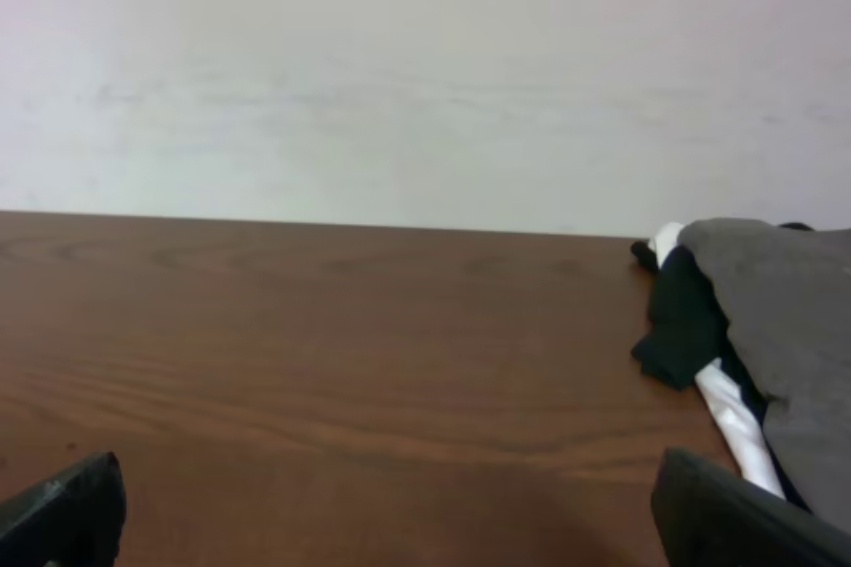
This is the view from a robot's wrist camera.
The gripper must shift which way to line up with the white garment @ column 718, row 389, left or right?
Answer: Right for the white garment @ column 718, row 389.
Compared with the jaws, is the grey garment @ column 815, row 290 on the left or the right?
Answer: Right, no doubt.
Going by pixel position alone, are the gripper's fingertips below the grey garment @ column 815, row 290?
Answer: Yes.
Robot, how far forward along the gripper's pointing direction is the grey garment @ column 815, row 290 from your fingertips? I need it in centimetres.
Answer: That'd be 27.9 centimeters.
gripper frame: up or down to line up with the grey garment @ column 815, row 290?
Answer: To aim directly at the grey garment @ column 815, row 290, the end effector must shift, in its own frame, down.
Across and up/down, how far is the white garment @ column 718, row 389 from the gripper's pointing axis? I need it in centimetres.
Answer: The gripper should go 21.7 centimeters right and 12.9 centimeters down.
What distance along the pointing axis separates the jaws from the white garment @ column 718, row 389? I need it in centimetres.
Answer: 22.3 centimeters more.
